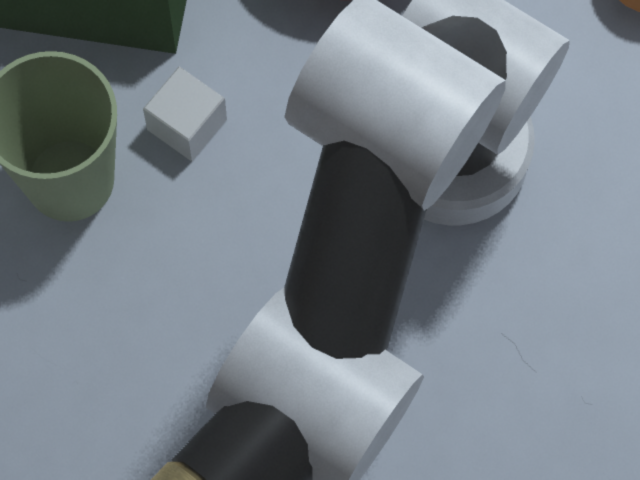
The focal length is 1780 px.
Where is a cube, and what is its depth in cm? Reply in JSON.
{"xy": [185, 113], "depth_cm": 105.8}
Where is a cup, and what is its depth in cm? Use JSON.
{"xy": [58, 133], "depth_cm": 107.4}
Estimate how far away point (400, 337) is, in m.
1.05
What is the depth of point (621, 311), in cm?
105.9
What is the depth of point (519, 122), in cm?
95.9
